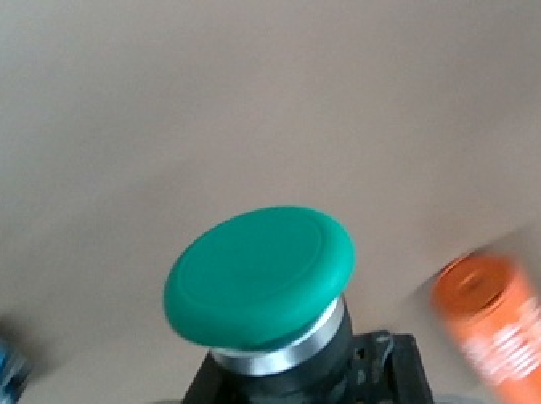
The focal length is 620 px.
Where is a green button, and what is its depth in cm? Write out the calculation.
Pixel: (265, 271)
Opposite edges: (171, 324), (347, 232)
Apparent size = √((347 - 171)² + (324 - 232)²) = 199 px
Physical size ≈ 4.1 cm
Depth = focal length × physical size / apparent size = 620 × 4.1 / 199 = 12.8 cm
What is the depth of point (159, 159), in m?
0.281
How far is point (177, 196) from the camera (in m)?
0.289
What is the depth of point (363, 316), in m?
0.336
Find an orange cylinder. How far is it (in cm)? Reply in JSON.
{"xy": [487, 303], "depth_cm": 30.0}
